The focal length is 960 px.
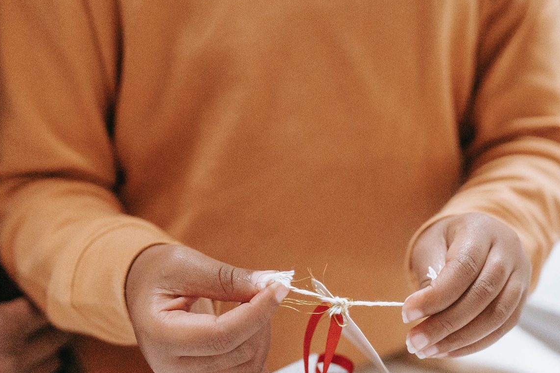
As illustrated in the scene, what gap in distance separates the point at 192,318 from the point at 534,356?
0.44 metres

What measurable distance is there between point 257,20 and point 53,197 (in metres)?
0.21

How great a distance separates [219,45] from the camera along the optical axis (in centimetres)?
78

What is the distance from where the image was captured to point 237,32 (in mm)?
783

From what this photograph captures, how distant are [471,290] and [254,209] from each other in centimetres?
24

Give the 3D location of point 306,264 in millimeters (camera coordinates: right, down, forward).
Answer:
(23, 67, 828)

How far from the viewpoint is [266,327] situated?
1.92ft

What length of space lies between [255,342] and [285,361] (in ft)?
0.85

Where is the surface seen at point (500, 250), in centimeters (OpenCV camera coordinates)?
(15, 4, 66)

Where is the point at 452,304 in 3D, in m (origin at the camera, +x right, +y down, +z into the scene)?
(0.11, 0.08, 0.62)

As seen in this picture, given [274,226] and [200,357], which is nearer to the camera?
[200,357]

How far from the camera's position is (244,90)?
0.79m

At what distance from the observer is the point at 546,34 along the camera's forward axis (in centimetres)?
90

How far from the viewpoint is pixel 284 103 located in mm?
798

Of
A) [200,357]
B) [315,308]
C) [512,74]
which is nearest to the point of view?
[200,357]

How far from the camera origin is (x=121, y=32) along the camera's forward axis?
797 millimetres

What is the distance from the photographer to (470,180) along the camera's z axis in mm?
862

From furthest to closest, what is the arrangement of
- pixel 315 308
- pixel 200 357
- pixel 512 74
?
pixel 512 74 → pixel 315 308 → pixel 200 357

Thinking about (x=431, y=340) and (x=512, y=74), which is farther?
(x=512, y=74)

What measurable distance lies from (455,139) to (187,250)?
35 centimetres

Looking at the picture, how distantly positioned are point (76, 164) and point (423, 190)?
301 mm

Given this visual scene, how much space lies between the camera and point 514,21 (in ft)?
2.96

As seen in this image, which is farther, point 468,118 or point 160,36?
point 468,118
